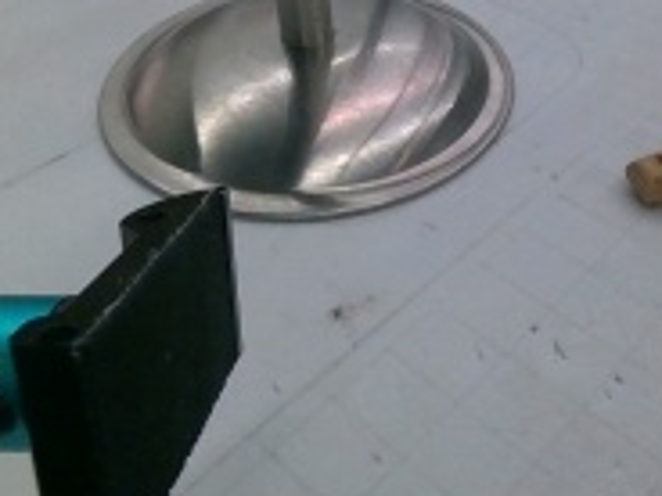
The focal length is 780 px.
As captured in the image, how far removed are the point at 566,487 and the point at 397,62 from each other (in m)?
0.171

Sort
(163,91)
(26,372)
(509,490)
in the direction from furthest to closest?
1. (163,91)
2. (509,490)
3. (26,372)

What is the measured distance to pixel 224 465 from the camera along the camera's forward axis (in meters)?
0.187

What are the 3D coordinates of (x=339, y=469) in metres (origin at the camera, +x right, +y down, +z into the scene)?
(0.003, 0.050, 0.184)

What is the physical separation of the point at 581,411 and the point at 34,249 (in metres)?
0.161

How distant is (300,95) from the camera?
0.910 ft

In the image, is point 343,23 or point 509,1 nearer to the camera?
point 343,23

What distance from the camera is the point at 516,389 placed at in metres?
0.194

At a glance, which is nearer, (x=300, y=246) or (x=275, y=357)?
(x=275, y=357)

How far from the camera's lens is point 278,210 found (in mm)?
242

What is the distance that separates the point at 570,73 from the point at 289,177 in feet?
0.398

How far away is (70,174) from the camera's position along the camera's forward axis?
26.5 cm

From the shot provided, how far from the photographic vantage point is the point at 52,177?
26.4 cm

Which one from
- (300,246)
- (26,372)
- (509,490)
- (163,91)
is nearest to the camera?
(26,372)

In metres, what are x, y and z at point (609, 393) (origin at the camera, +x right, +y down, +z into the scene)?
(0.070, 0.037, 0.191)

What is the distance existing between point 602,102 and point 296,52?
4.47 inches

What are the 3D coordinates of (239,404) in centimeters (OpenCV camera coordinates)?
(-2.1, 3.8, 19.8)

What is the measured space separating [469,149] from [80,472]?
0.672 feet

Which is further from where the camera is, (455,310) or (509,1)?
(509,1)

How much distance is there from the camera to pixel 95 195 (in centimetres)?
25.6

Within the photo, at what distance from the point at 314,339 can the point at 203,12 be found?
0.170 meters

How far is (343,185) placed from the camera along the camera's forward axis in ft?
0.812

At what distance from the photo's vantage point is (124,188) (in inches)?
10.17
